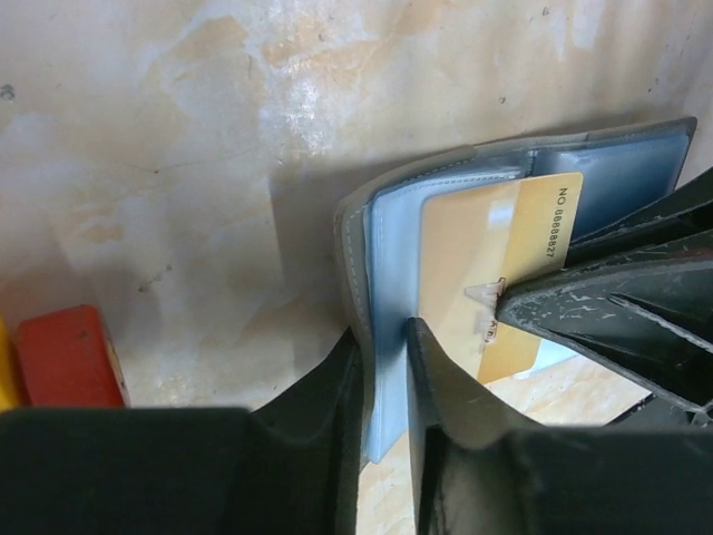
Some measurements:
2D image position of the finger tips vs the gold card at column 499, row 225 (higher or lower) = Lower.
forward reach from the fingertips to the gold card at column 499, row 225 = 0.9 in.
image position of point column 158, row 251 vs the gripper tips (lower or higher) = Higher.
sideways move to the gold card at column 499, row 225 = Right by 1.3 in.
